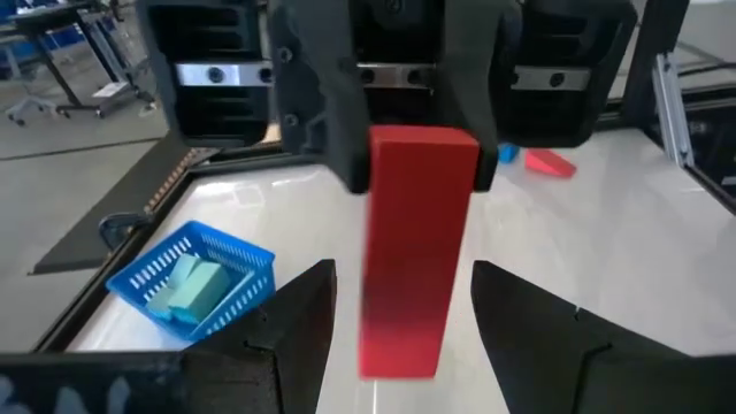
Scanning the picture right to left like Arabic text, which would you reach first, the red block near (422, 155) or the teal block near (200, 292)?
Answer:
the red block
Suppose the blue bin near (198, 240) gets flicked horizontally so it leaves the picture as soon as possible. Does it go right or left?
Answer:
left
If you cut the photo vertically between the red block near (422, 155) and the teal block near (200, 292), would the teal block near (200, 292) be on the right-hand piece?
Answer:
no
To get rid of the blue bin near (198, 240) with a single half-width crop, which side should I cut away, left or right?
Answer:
left
